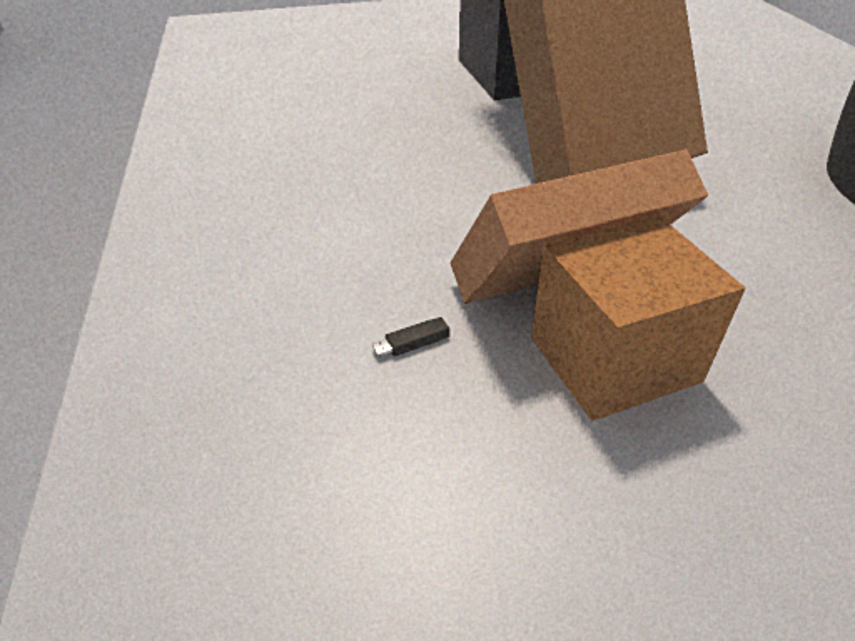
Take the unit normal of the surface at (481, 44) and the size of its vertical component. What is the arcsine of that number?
0 deg
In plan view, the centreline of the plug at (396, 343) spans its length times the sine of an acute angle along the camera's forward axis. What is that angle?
25 deg
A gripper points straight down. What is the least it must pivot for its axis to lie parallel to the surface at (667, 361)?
0 deg
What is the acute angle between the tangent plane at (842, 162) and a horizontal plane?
82 deg
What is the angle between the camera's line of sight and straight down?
47 deg
